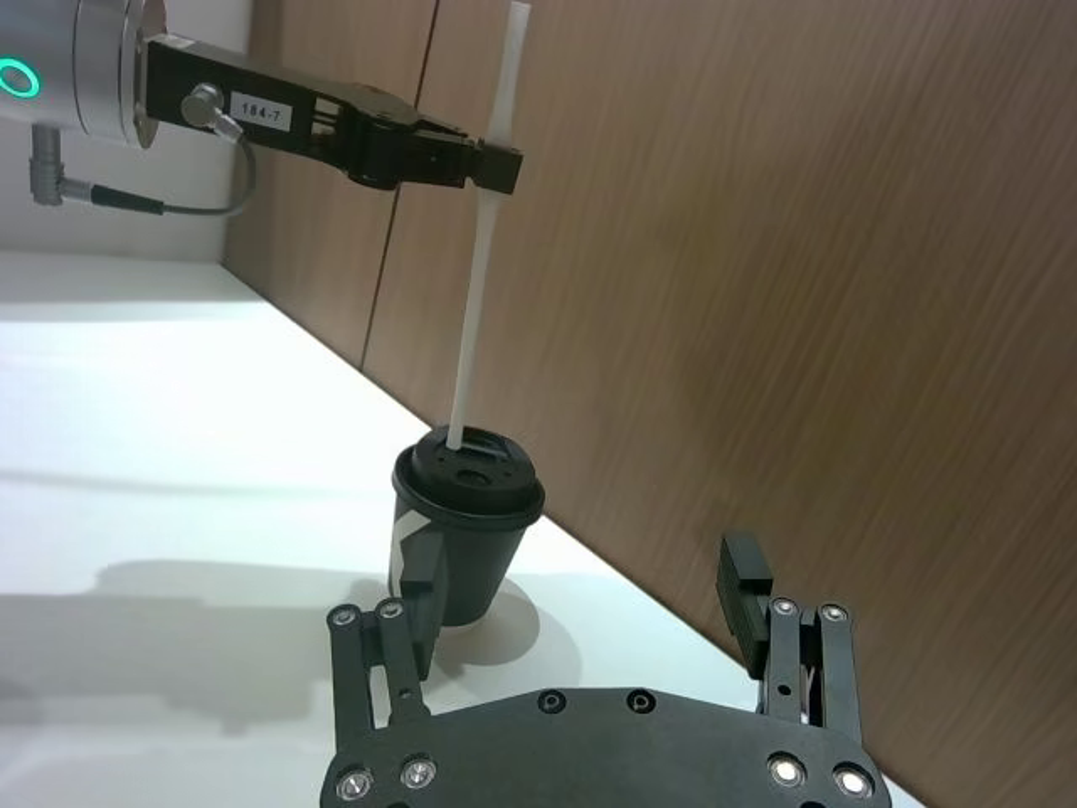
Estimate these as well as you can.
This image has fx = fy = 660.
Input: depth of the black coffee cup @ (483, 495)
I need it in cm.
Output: 35.7
